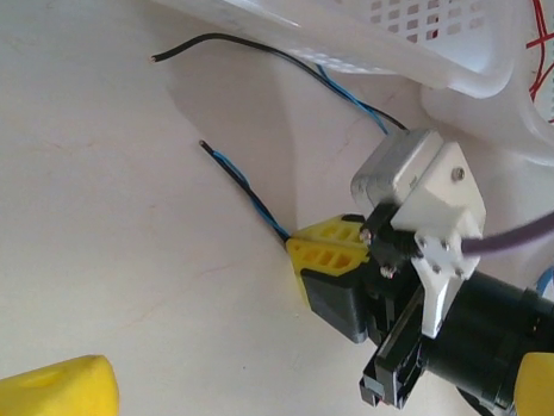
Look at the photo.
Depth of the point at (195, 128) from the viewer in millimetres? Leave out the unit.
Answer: 259
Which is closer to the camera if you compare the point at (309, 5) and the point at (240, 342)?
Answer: point at (309, 5)
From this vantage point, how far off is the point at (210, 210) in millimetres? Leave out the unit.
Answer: 262
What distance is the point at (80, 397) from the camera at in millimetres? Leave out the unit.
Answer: 85
